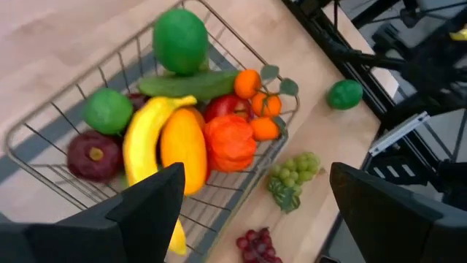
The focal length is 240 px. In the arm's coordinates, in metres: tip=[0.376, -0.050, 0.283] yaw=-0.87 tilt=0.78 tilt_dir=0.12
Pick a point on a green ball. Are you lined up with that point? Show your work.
Green ball: at (180, 43)
Going straight down, the gripper lands at: (152, 193)
Error right in the image ≈ -0.009 m (as if seen from straight overhead; perspective puts the point's pixel right of the landing spot)
Error up in the image ≈ 0.159 m
Image right, in the arm's axes = (cos(yaw), sin(yaw)) = (cos(-0.87), sin(-0.87)) = (0.645, -0.764)
Image up, in the arm's axes = (-sin(yaw), cos(yaw)) = (0.764, 0.645)
Move = error right * image right + error up * image up = -0.009 * (0.645, -0.764) + 0.159 * (0.764, 0.645) = (0.116, 0.109) m
Goal = tip + move = (0.376, -0.050) + (0.116, 0.109) = (0.492, 0.059) m
Distance to move = sqrt(0.116^2 + 0.109^2) = 0.159 m
Lined up (within 0.02 m)? 0.159 >= 0.02, so no
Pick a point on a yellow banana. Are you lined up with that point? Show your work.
Yellow banana: at (151, 116)
Going straight down, the gripper lands at: (152, 193)
Error right in the image ≈ -0.026 m
Error up in the image ≈ 0.082 m
Image right, in the arm's axes = (cos(yaw), sin(yaw)) = (cos(-0.87), sin(-0.87)) = (0.645, -0.764)
Image up, in the arm's axes = (-sin(yaw), cos(yaw)) = (0.764, 0.645)
Move = error right * image right + error up * image up = -0.026 * (0.645, -0.764) + 0.082 * (0.764, 0.645) = (0.046, 0.073) m
Goal = tip + move = (0.376, -0.050) + (0.046, 0.073) = (0.422, 0.023) m
Distance to move = sqrt(0.046^2 + 0.073^2) = 0.086 m
Lined up (within 0.02 m)? 0.086 >= 0.02, so no
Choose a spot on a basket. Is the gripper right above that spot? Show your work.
Basket: at (39, 136)
Going straight down, the gripper lands at: (152, 193)
Error right in the image ≈ -0.149 m
Error up in the image ≈ 0.071 m
Image right, in the arm's axes = (cos(yaw), sin(yaw)) = (cos(-0.87), sin(-0.87)) = (0.645, -0.764)
Image up, in the arm's axes = (-sin(yaw), cos(yaw)) = (0.764, 0.645)
Move = error right * image right + error up * image up = -0.149 * (0.645, -0.764) + 0.071 * (0.764, 0.645) = (-0.042, 0.160) m
Goal = tip + move = (0.376, -0.050) + (-0.042, 0.160) = (0.334, 0.110) m
Distance to move = sqrt((-0.042)^2 + 0.160^2) = 0.165 m
Lined up (within 0.02 m)? 0.165 >= 0.02, so no
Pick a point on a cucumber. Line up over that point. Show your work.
Cucumber: at (208, 85)
Going straight down, the gripper lands at: (152, 193)
Error right in the image ≈ 0.045 m
Error up in the image ≈ 0.144 m
Image right, in the arm's axes = (cos(yaw), sin(yaw)) = (cos(-0.87), sin(-0.87)) = (0.645, -0.764)
Image up, in the arm's axes = (-sin(yaw), cos(yaw)) = (0.764, 0.645)
Move = error right * image right + error up * image up = 0.045 * (0.645, -0.764) + 0.144 * (0.764, 0.645) = (0.139, 0.058) m
Goal = tip + move = (0.376, -0.050) + (0.139, 0.058) = (0.515, 0.008) m
Distance to move = sqrt(0.139^2 + 0.058^2) = 0.151 m
Lined up already (within 0.02 m)? 0.151 >= 0.02, so no
